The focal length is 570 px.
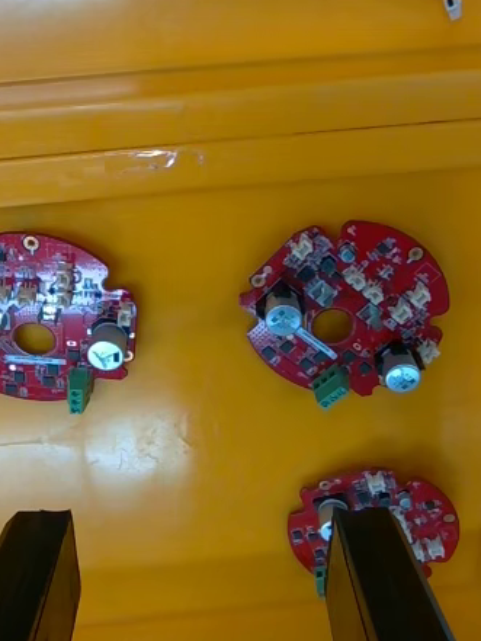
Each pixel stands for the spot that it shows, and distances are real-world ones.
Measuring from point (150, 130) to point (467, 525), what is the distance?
0.293m

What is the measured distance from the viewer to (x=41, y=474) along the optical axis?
0.302m

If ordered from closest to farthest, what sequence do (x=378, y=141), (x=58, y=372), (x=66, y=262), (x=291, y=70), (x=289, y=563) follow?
(x=378, y=141) → (x=291, y=70) → (x=66, y=262) → (x=58, y=372) → (x=289, y=563)

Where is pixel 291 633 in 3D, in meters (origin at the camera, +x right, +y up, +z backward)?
(0.029, -0.179, -0.350)

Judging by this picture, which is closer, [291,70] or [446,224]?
[291,70]

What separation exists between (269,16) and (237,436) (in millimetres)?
199

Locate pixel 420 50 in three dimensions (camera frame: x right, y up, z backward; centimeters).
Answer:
(7.3, 10.9, -22.4)

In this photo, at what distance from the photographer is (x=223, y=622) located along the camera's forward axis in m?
0.353

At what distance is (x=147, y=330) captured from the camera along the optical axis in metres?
0.269

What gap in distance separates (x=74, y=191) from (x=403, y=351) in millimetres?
169

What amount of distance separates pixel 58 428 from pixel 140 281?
3.59 inches

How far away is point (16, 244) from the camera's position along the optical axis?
238 mm

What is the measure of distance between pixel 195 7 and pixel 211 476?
227 millimetres

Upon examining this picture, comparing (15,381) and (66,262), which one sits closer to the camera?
(66,262)

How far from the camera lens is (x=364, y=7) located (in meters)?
0.217

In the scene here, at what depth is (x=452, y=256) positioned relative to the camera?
268 millimetres

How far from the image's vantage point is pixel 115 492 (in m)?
0.311

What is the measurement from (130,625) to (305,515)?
129mm

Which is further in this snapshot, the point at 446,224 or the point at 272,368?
the point at 272,368

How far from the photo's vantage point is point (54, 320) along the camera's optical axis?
25.3cm

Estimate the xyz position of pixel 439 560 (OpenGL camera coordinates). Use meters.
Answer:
(0.108, -0.130, -0.331)

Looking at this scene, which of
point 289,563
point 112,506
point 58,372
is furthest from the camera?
point 289,563

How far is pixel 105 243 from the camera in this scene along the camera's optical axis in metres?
0.248
